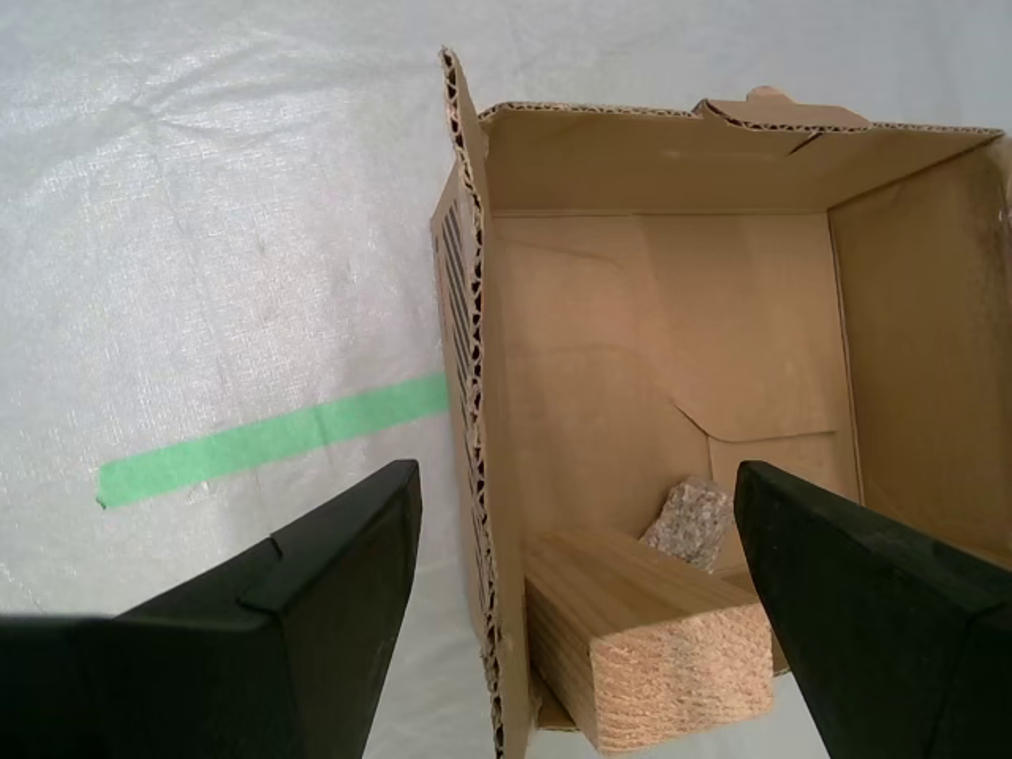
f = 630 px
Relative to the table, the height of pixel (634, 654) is 128 mm.
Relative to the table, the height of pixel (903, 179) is 60 mm.
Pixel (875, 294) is 33 mm above the table.
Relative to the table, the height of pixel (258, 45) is 0 mm.
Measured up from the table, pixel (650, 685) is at 127 mm.
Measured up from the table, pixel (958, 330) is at 78 mm.
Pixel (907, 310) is 51 mm above the table.
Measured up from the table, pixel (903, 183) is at 60 mm.
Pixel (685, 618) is 128 mm above the table.
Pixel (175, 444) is 0 mm above the table.
